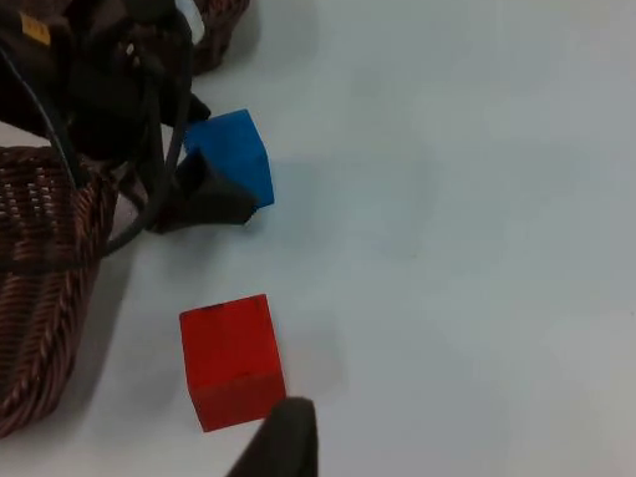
If you pan a magnifier upward starting at the photo's bottom edge, which of the blue cube at pixel (x=233, y=157) or the red cube at pixel (x=233, y=360) does it pass over first?
=> the red cube
If objects were handed over in order from the top of the image to the bottom, which of the red cube at pixel (x=233, y=360) or the blue cube at pixel (x=233, y=157) would be handed over last?
=> the red cube
